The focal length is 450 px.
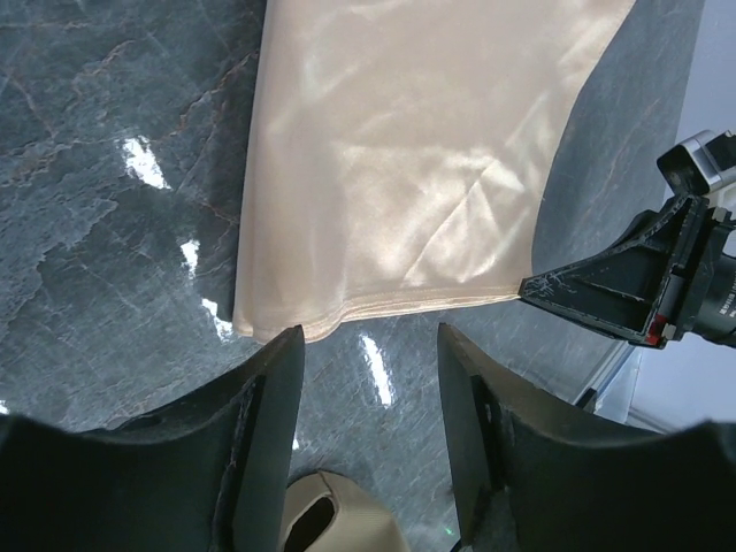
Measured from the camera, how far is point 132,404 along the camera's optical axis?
0.172m

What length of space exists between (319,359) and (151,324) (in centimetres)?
9.1

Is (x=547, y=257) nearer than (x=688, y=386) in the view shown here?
Yes

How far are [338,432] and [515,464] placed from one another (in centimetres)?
21.3

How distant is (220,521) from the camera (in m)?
0.070

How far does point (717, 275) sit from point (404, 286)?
20.2 centimetres

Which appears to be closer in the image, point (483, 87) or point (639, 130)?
point (483, 87)

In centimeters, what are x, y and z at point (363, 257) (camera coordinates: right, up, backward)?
(-0.5, 1.1, -22.7)

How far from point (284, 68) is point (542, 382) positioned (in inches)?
16.90

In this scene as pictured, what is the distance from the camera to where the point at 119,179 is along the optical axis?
14.4 cm

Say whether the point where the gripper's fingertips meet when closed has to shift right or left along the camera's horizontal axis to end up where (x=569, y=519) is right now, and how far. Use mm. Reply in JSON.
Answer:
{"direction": "right", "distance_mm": 26}

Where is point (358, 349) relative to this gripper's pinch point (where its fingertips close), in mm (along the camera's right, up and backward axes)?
(-8, -21, -105)

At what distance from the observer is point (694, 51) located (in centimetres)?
49.4

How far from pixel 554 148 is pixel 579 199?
0.091 m

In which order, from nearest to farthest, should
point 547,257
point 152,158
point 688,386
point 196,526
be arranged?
point 196,526 < point 152,158 < point 547,257 < point 688,386

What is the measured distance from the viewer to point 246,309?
7.33 inches

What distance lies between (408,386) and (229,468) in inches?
9.41

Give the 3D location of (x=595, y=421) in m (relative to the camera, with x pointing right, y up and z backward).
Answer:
(0.037, -0.024, -0.075)

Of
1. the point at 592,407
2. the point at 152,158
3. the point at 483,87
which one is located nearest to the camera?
the point at 152,158

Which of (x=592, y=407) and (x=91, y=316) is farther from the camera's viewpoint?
(x=592, y=407)

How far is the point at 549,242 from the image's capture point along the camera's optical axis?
383 millimetres

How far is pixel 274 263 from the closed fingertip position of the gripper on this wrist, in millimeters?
59

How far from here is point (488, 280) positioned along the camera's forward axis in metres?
0.320

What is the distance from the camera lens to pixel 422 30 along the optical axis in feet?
0.683

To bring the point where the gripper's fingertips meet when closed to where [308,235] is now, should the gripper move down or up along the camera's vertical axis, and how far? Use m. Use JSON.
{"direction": "up", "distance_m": 0.037}

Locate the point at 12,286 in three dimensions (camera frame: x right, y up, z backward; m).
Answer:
(-0.109, -0.003, -0.134)

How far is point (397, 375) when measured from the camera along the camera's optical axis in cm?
29.0
